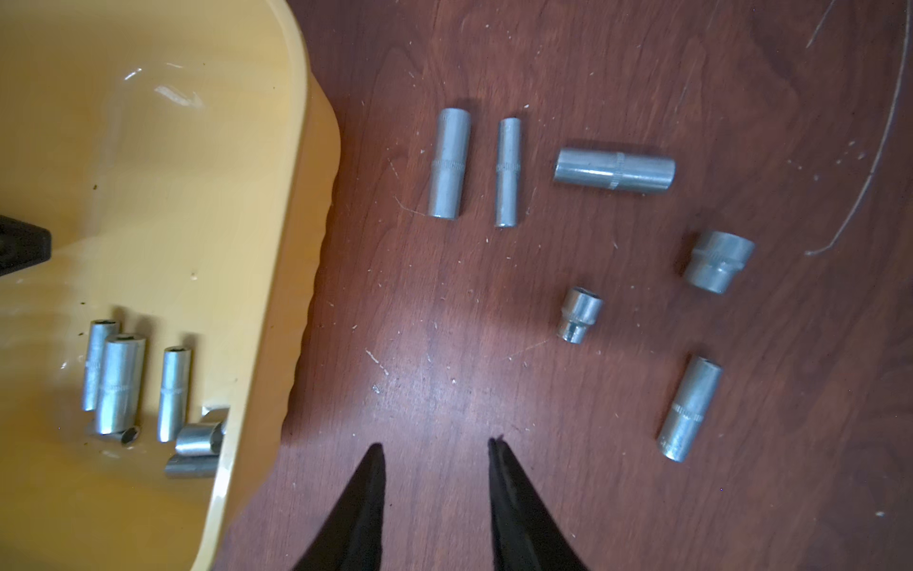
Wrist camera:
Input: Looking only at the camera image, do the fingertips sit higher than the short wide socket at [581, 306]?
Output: no
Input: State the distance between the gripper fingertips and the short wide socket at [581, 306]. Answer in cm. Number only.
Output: 8.8
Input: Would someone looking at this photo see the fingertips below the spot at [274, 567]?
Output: no
